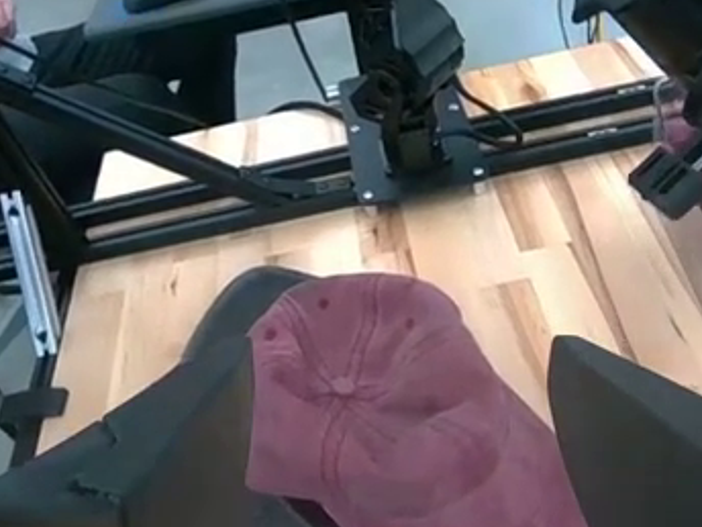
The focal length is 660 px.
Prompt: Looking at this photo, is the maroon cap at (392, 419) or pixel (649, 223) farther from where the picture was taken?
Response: Pixel (649, 223)

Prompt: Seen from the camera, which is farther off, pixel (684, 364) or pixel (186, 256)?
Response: Pixel (186, 256)

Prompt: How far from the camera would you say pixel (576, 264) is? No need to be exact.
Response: About 56 centimeters

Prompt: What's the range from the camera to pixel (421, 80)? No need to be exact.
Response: About 55 centimeters

